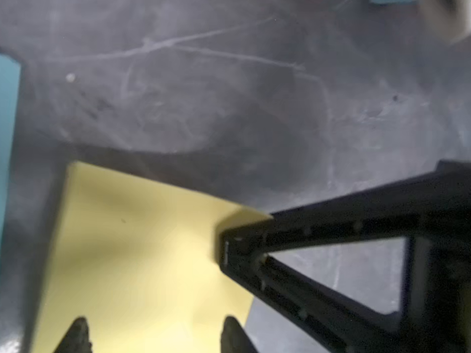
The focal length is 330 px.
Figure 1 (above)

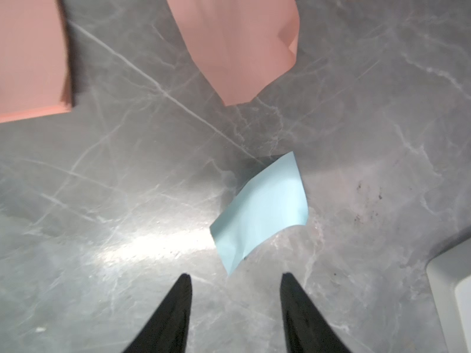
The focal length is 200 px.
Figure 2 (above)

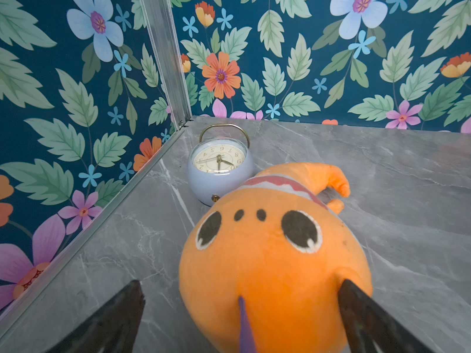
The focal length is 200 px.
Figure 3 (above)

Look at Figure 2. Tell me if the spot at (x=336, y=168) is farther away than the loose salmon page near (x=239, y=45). Yes.
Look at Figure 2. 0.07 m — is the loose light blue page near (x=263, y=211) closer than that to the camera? No.
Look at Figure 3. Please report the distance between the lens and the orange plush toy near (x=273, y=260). 0.094 m or so.
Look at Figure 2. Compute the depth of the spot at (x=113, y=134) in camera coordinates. That's 0.120 m.
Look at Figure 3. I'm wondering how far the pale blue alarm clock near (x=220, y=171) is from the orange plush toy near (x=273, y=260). It comes to 0.158 m.
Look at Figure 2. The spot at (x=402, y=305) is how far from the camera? Around 0.190 m.
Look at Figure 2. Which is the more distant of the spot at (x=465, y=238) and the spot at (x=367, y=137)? It's the spot at (x=465, y=238).
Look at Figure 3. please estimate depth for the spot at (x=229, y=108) It's 0.475 m away.
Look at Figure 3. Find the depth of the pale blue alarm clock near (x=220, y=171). I'd say 0.241 m.
